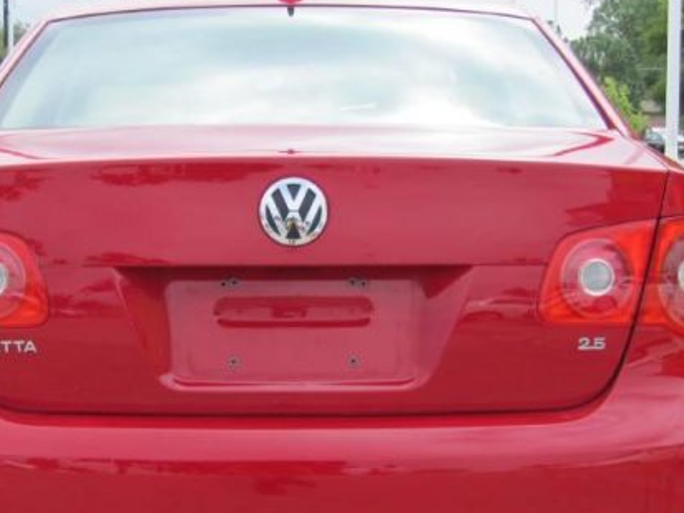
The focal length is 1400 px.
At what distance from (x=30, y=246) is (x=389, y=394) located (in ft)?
2.46

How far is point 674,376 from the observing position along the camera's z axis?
9.16 feet

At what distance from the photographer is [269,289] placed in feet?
8.84

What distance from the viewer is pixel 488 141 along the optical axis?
117 inches

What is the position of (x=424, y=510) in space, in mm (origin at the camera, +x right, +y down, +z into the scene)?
(153, 473, 2611)

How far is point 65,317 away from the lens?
8.79ft

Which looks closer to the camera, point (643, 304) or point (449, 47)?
point (643, 304)

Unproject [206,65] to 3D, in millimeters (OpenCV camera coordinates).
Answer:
(-341, -480, 3531)

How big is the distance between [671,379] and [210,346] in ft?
2.99

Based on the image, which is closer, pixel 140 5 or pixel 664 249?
pixel 664 249

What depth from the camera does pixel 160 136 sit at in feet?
9.67

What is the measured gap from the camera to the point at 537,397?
273 centimetres

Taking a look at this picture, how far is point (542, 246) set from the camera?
2.74 metres

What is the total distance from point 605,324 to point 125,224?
96 centimetres

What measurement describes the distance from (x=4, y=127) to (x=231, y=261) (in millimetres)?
1032

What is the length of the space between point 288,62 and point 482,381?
1.20 m

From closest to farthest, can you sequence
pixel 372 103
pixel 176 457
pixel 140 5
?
pixel 176 457, pixel 372 103, pixel 140 5

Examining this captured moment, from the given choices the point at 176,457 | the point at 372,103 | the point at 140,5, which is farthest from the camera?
the point at 140,5

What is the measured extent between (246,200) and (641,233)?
79cm

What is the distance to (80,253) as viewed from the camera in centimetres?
268

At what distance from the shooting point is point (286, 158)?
2.70 meters

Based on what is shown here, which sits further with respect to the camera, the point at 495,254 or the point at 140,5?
the point at 140,5

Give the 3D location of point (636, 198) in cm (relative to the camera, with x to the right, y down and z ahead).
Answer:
(59, -12, 282)
